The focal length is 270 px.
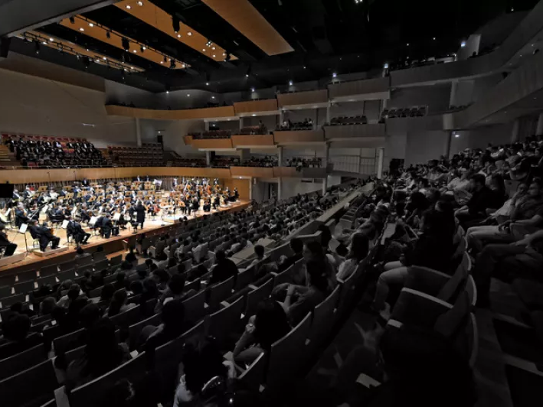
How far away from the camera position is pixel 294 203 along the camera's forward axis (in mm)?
10906

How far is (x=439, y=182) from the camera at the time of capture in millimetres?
6417

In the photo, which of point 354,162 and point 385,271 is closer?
point 385,271

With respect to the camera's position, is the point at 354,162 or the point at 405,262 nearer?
the point at 405,262

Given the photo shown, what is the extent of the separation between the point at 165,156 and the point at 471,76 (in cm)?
2024

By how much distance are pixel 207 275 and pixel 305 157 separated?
643 inches

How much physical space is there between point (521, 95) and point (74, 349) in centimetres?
928

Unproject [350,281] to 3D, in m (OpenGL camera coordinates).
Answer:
(0.66, -0.66, -2.25)

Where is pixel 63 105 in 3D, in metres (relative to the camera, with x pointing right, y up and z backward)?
(-12.59, 5.97, -17.07)

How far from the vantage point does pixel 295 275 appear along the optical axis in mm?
3061

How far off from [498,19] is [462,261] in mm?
15681

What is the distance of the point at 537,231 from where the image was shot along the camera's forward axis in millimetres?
2075

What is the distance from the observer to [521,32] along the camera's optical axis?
347 inches

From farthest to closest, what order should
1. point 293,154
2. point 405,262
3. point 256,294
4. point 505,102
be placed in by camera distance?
point 293,154 > point 505,102 > point 256,294 > point 405,262

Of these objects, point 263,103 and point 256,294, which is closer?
point 256,294

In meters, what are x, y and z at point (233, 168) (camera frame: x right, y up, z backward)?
(-2.42, 2.28, -17.88)

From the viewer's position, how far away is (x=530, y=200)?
2412mm

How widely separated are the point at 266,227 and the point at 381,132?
406 inches

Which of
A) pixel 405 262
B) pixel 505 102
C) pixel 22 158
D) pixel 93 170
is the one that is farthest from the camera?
pixel 93 170

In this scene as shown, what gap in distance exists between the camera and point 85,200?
12.4 m

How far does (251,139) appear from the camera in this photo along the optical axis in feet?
58.1

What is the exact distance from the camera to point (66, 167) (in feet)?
48.2

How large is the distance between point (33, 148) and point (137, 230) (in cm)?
902
